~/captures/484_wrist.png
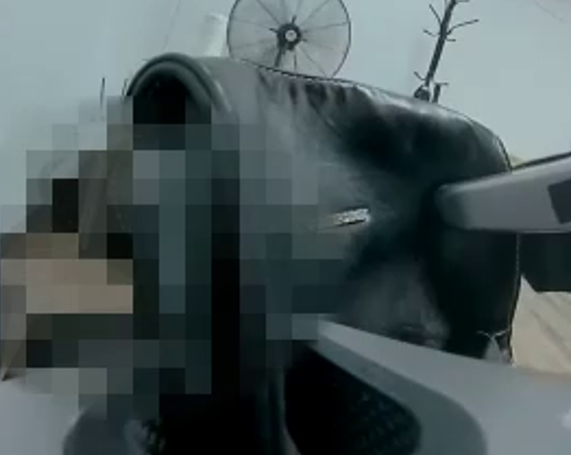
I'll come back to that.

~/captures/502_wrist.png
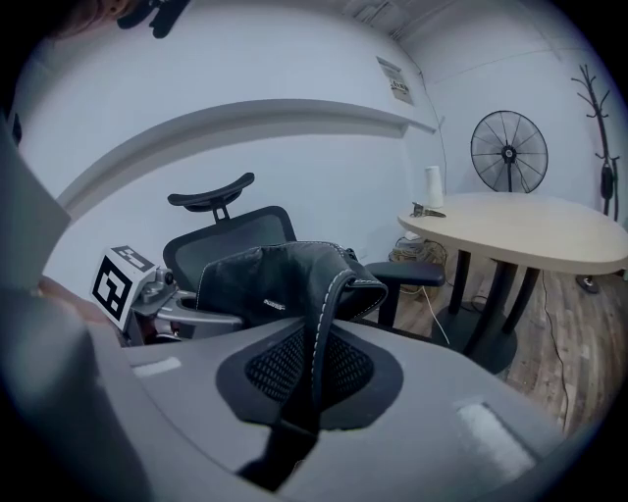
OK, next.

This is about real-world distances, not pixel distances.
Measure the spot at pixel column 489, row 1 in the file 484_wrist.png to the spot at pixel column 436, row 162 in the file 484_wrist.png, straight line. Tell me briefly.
Approximately 290 cm.
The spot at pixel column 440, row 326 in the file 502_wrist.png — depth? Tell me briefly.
68 cm from the camera.
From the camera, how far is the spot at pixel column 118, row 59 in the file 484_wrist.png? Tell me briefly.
The depth is 137 cm.
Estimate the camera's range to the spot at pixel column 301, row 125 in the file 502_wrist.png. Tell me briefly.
Its depth is about 77 cm.
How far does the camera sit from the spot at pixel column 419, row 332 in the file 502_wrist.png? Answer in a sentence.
The camera is 75 cm from the spot at pixel column 419, row 332 in the file 502_wrist.png.
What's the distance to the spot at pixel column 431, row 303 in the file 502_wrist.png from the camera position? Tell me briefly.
Maybe 90 cm.
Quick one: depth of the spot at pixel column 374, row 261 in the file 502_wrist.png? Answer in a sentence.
The spot at pixel column 374, row 261 in the file 502_wrist.png sits about 124 cm away.
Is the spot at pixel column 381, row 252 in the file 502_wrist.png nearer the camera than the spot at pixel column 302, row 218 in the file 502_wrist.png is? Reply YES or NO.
NO
